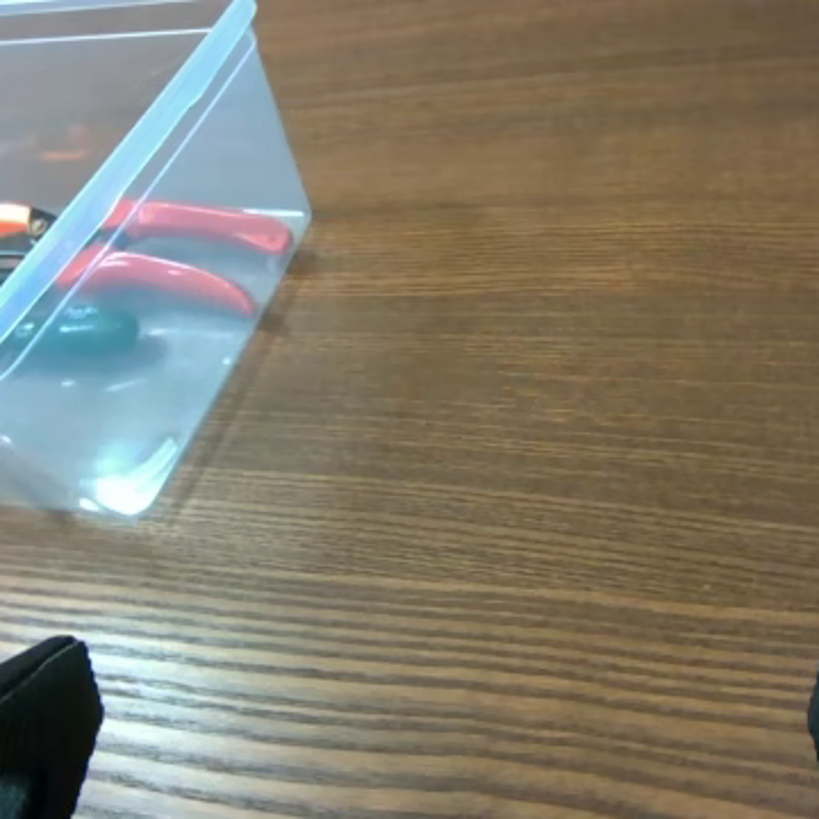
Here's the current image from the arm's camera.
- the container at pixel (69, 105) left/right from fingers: 179 mm to the left.
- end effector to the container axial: 290 mm.
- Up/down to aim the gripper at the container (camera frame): Up.
